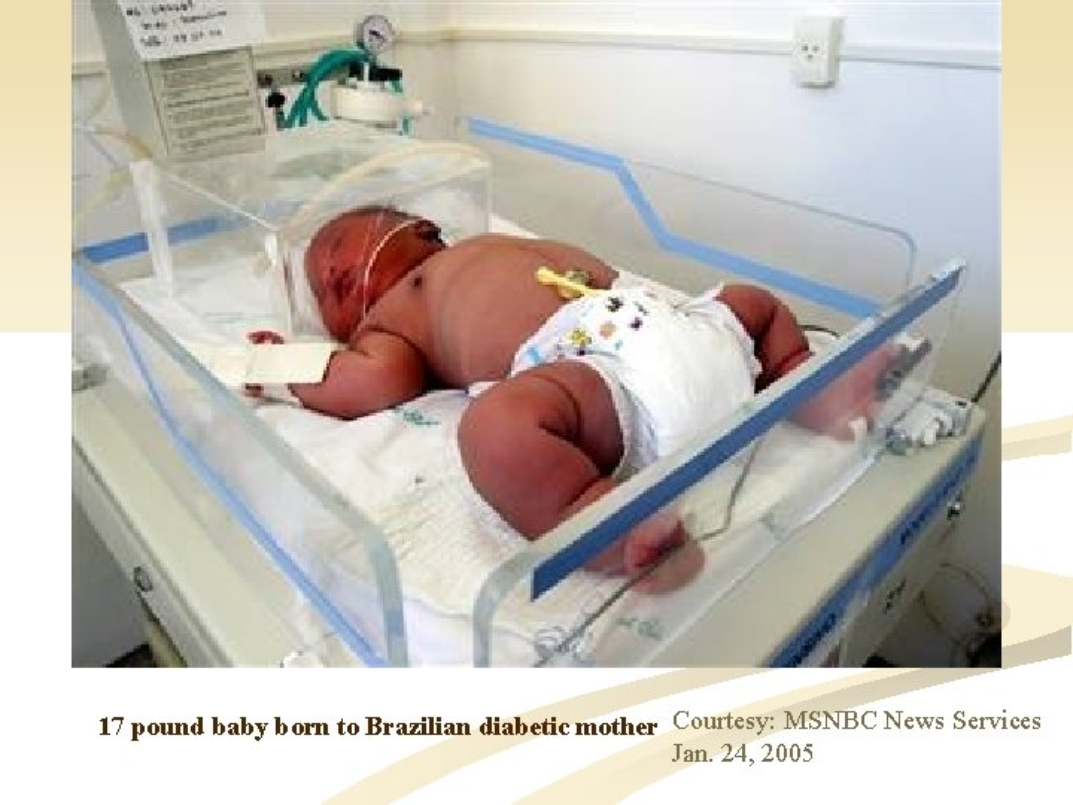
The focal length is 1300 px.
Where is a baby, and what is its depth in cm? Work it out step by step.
Location: (550, 364)
Endpoints: (313, 292), (841, 427)
Size in the image = sqrt((841 - 313)^2 + (427 - 292)^2) = 545 px
Actual size: about 40.3 cm
Distance = focal length * actual size / size in the image = 1300 * 40.3 / 545 = 96.1 cm
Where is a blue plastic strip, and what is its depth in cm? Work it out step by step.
Location: (730, 443)
Endpoints: (531, 592), (960, 273)
Size in the image = sqrt((960 - 531)^2 + (592 - 273)^2) = 535 px
Actual size: about 31.4 cm
Distance = focal length * actual size / size in the image = 1300 * 31.4 / 535 = 76.3 cm
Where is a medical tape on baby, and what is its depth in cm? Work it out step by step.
Location: (266, 362)
Endpoints: (197, 360), (330, 358)
Size in the image = sqrt((330 - 197)^2 + (360 - 358)^2) = 133 px
Actual size: about 10.4 cm
Distance = focal length * actual size / size in the image = 1300 * 10.4 / 133 = 101.7 cm
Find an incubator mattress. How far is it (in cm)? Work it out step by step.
Location: (476, 535)
Endpoints: (130, 291), (833, 535)
Size in the image = sqrt((833 - 130)^2 + (535 - 291)^2) = 744 px
Actual size: about 49.4 cm
Distance = focal length * actual size / size in the image = 1300 * 49.4 / 744 = 86.3 cm
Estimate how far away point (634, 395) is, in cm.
90.3
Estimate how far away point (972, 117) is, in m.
1.104
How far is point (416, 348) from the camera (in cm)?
106.0
